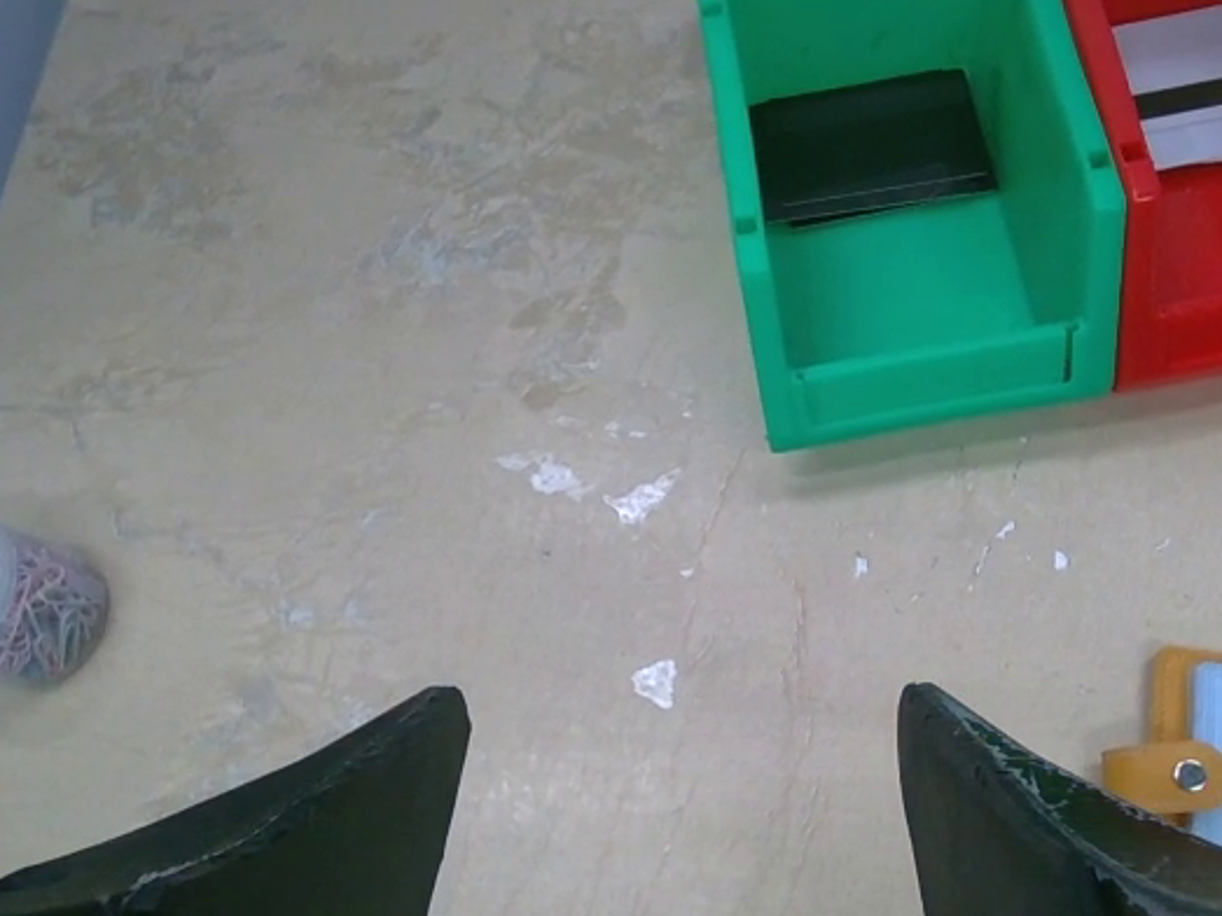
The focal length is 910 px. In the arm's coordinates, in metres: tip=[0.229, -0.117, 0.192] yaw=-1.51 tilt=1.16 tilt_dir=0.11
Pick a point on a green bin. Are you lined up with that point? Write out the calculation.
Green bin: at (959, 307)
Spot straight below the gripper: (759, 788)
Error right in the image ≈ 0.082 m
Error up in the image ≈ 0.181 m
Image right, in the arm's axes = (cos(yaw), sin(yaw)) = (cos(-1.51), sin(-1.51)) = (0.061, -0.998)
Image up, in the arm's axes = (-sin(yaw), cos(yaw)) = (0.998, 0.061)
Move = error right × image right + error up × image up = 0.082 × (0.061, -0.998) + 0.181 × (0.998, 0.061) = (0.186, -0.071) m
New position = tip + move = (0.229, -0.117) + (0.186, -0.071) = (0.415, -0.188) m
Distance to move = √(0.186² + (-0.071)²) = 0.199 m
Lined up (within 0.02 m)? 0.199 ≥ 0.02, so no
